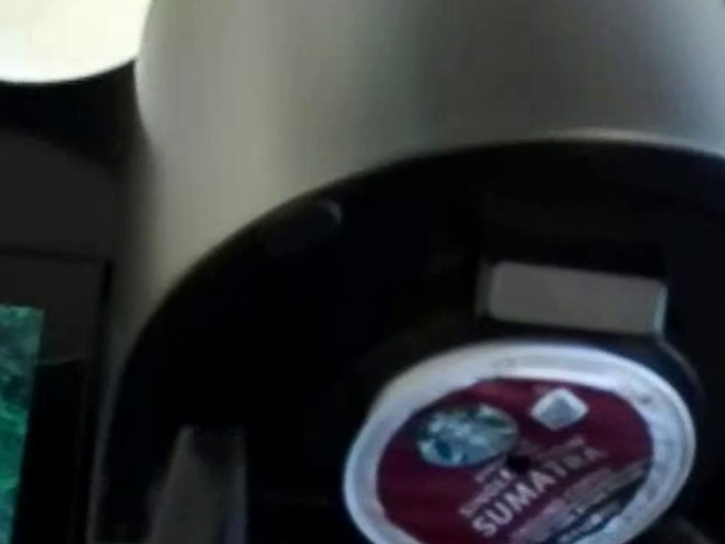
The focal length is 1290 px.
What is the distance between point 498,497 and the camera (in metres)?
0.19

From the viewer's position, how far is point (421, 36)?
6.77 inches

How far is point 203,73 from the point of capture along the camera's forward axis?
7.72 inches

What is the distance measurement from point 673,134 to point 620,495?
0.06 meters

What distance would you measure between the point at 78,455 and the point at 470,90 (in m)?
0.12

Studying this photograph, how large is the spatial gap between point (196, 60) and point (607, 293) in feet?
0.24

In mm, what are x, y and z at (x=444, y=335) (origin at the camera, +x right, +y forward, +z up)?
(11, 177, -9)

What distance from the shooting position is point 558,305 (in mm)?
176

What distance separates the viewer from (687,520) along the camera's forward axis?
22.5 cm

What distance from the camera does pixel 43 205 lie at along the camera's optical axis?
0.967 feet

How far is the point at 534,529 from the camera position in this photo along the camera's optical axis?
19.8cm

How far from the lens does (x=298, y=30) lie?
0.599 ft

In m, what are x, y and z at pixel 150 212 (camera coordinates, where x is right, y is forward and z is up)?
(-0.031, 0.190, 0.009)

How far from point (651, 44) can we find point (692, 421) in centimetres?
5.5

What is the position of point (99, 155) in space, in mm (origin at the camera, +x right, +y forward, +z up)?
(-63, 309, 28)

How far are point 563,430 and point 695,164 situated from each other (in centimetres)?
4.5

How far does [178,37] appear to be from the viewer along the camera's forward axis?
212 mm
